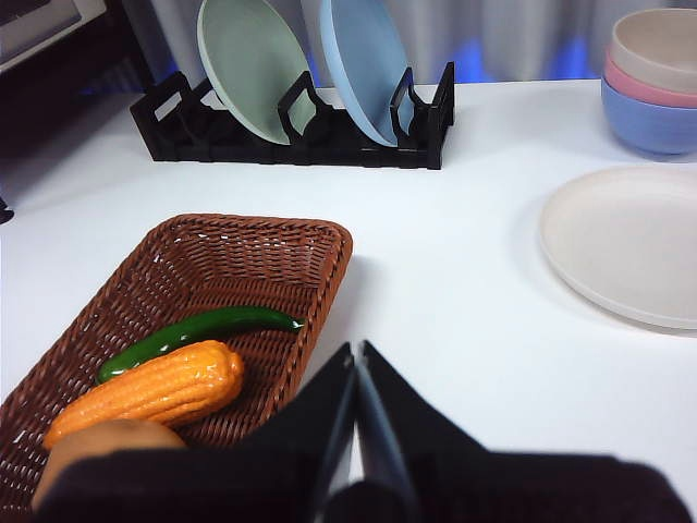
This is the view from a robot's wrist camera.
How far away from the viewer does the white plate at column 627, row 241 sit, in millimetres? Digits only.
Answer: 442
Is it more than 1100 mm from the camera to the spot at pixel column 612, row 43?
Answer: No
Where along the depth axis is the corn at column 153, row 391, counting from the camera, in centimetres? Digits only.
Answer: 32.7
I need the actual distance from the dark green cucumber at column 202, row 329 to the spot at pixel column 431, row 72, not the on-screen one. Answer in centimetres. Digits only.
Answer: 54.3
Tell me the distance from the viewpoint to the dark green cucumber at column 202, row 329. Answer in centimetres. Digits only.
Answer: 38.5
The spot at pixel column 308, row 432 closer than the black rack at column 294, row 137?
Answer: Yes
